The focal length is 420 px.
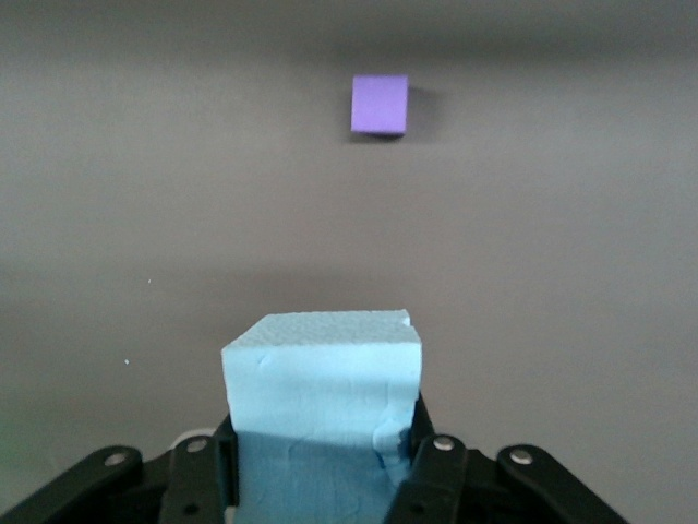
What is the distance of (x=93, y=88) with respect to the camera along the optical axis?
1.942 ft

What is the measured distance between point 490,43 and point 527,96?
7.8 centimetres

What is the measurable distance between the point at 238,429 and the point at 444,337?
0.50 meters

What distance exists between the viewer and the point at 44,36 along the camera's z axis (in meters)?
0.59

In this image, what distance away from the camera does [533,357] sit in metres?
0.58

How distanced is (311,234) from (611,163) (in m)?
0.39

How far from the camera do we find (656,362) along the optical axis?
56.0 centimetres

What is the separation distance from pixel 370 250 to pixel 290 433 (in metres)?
0.47

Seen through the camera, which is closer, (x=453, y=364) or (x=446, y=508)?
(x=446, y=508)

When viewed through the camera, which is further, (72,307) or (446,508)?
(72,307)

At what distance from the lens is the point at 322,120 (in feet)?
1.82

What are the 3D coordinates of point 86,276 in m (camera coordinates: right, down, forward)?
(-0.420, 0.021, 0.664)

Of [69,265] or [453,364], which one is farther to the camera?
[69,265]

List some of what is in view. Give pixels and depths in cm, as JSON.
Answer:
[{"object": "blue block", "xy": [323, 403], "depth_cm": 11.9}, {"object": "purple block", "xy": [381, 105], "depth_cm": 48.4}]

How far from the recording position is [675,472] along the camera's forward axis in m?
0.59

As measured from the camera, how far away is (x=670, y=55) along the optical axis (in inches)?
18.87

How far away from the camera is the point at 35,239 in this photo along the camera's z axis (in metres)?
0.66

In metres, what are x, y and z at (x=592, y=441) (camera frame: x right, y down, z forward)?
(0.345, 0.254, 0.598)
